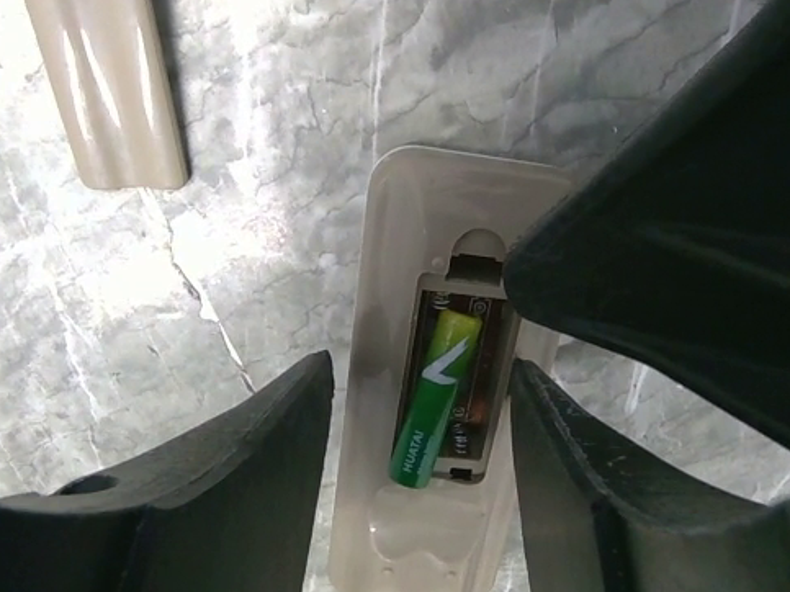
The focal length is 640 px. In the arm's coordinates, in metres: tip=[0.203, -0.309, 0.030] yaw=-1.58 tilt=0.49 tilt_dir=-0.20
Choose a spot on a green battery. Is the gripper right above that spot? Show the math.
Green battery: pixel (455, 339)
Where the gripper would land: (422, 371)
Error right in the image: about 0.008 m
Error up in the image: about 0.009 m
Image right, in the arm's axes = (cos(yaw), sin(yaw)) = (cos(-1.58), sin(-1.58)) = (-0.009, -1.000)
Image up, in the arm's axes = (-sin(yaw), cos(yaw)) = (1.000, -0.009)
Move = error right * image right + error up * image up = 0.008 * (-0.009, -1.000) + 0.009 * (1.000, -0.009) = (0.009, -0.008) m
Goal = tip + move = (0.203, -0.309) + (0.009, -0.008) = (0.212, -0.317) m
Distance to move = sqrt(0.009^2 + (-0.008)^2) = 0.012 m
Lined up (within 0.02 m)? 0.012 < 0.02, so yes
